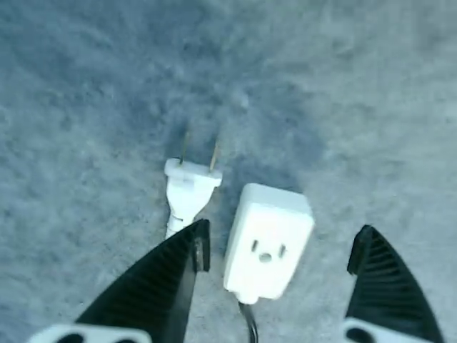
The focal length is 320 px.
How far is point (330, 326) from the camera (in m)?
0.17
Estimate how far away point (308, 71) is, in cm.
13.1
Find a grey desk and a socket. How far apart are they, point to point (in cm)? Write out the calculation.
Grey desk: at (372, 86), depth ≈ 13.3 cm
Socket: at (268, 239), depth ≈ 13.1 cm
Gap in the image plane ≈ 7.6 cm
Depth gap = 13.3 - 13.1 = 0.2 cm
Distance = sqrt(gap in the image plane^2 + depth gap^2) = sqrt(7.6^2 + 0.2^2) = 7.6 cm
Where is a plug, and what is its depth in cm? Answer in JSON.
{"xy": [190, 191], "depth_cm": 13.3}
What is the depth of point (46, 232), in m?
0.15
